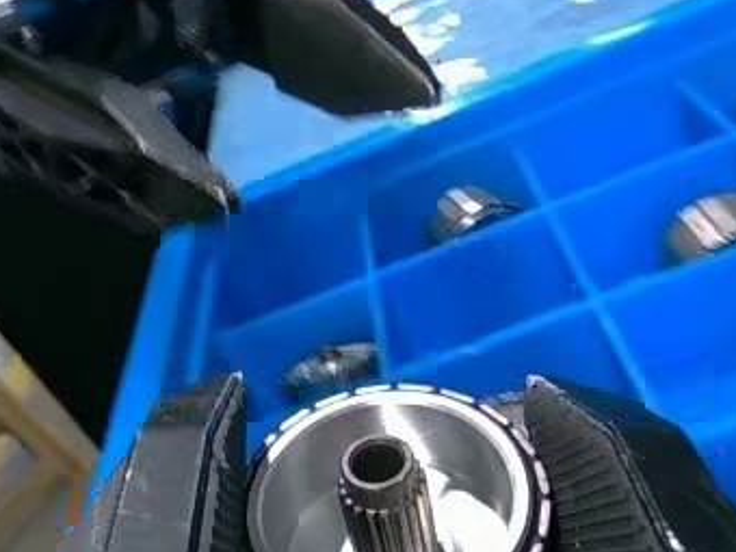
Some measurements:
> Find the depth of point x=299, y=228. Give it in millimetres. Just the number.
299
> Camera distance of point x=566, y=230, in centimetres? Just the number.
25.1
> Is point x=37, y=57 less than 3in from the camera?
No
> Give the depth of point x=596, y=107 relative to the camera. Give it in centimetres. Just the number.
28.5
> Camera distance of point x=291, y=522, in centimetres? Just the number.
9.2
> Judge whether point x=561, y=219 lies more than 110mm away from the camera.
Yes
